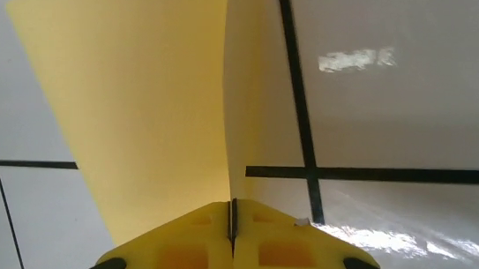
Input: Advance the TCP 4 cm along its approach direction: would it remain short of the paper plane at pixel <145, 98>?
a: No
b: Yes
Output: b
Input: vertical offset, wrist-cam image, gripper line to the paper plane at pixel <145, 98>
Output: up by 1.0 cm
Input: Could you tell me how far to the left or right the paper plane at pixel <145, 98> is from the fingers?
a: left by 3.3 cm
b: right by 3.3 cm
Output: a
